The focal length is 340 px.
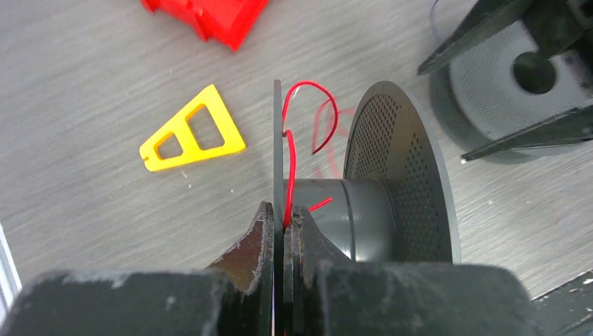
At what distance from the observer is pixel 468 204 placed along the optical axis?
0.441 meters

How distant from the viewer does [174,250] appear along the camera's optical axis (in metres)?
0.431

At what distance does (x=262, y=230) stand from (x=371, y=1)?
46.7 cm

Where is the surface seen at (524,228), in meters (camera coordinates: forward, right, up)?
(0.437, 0.294, -0.078)

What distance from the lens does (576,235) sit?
43.6cm

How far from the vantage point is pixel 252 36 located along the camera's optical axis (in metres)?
0.471

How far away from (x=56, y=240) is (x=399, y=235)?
0.451 m

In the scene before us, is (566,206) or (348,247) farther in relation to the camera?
(566,206)

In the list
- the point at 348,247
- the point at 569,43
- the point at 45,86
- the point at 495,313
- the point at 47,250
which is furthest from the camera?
the point at 45,86

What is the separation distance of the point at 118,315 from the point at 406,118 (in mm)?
158

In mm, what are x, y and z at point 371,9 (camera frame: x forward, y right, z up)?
(478, 106, 225)

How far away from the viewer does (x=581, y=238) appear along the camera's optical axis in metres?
0.436

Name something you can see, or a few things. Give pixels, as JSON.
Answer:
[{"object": "thin red wire", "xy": [289, 191]}]

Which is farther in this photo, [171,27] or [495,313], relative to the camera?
[171,27]

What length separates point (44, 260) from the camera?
1.403ft

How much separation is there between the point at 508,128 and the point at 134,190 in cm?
46.3

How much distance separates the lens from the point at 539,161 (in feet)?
1.473

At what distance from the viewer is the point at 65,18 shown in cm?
47.3
